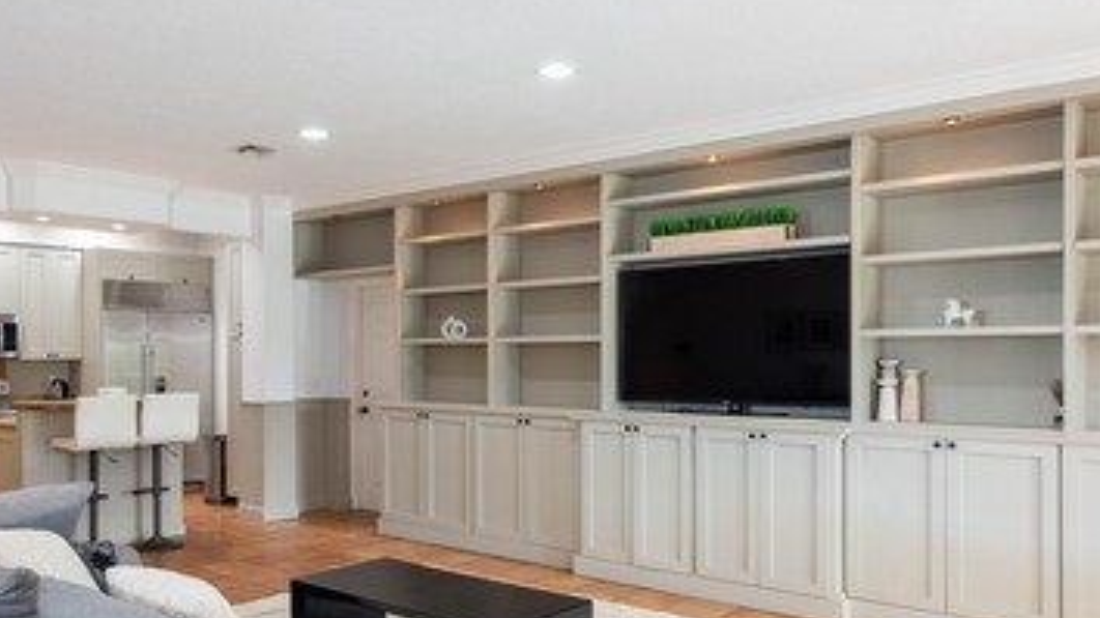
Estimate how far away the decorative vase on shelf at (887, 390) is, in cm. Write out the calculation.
Edges: (888, 358), (887, 422)
Actual size ~ 32.1 cm
Apparent size = sqrt((888 - 887)**2 + (422 - 358)**2) = 64 px
Focal length ~ 990 px
Depth = focal length * actual size / apparent size = 990 * 32.1 / 64 = 496.5 cm
